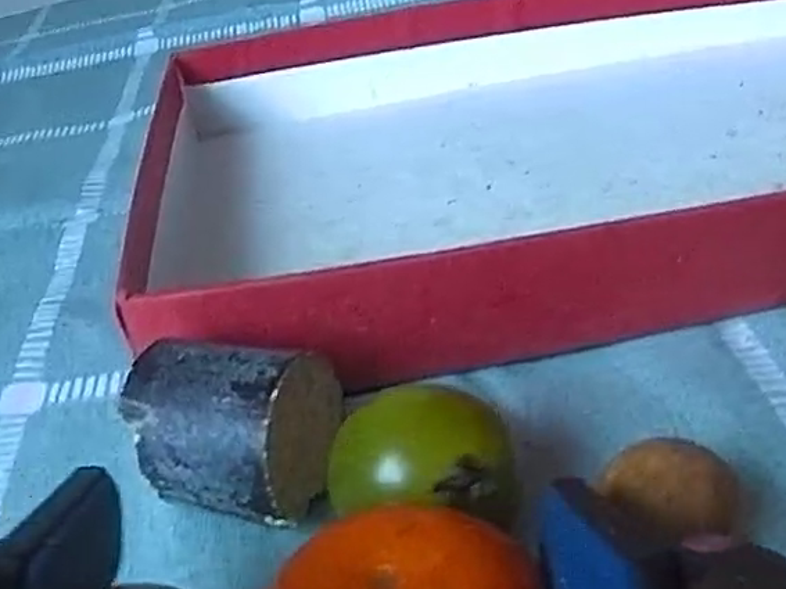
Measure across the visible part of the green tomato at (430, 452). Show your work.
Real size ≈ 3.2 cm
Edge pixels: (333, 445), (513, 459)
Size in pixels = √((513 - 333)² + (459 - 445)²) = 181 px
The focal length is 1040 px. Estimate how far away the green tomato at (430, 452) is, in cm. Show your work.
Distance from the camera = focal length · real size / size in pixels = 1040 · 3.2 / 181 = 18.4 cm
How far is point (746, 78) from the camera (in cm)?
36.1
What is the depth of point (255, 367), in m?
0.20
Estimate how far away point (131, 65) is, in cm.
52.3
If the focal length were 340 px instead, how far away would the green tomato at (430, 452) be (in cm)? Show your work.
Distance from the camera = focal length · real size / size in pixels = 340 · 3.2 / 181 = 6.0 cm
